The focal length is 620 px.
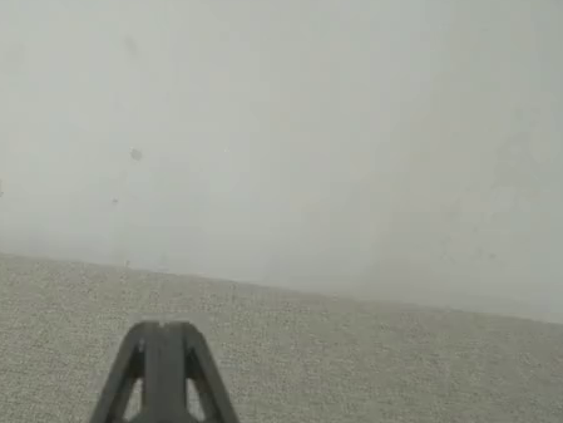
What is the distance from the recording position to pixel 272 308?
16.71 inches

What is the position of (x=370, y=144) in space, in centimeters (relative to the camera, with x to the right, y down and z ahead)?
(6.8, -5.2, 52.4)

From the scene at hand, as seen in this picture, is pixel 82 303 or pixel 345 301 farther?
pixel 345 301

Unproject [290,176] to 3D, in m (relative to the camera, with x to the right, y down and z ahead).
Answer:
(0.005, -0.028, 0.534)

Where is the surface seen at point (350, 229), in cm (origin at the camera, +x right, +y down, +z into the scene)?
(5.7, 1.7, 56.0)

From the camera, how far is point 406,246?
57.1cm

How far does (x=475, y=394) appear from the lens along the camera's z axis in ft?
1.239

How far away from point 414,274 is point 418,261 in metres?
0.013

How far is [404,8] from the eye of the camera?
474 mm

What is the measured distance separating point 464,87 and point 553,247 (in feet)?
0.561

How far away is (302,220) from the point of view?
1.821 ft

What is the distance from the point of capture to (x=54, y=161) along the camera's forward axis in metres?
0.518

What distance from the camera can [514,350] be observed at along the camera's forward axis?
43.9 cm

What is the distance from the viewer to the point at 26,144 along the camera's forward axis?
51.0 centimetres

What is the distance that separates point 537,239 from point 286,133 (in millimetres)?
234

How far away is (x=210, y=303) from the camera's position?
16.32 inches

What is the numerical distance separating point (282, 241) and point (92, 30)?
0.240m

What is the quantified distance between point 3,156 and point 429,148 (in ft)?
1.170

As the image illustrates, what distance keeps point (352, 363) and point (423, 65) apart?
237mm
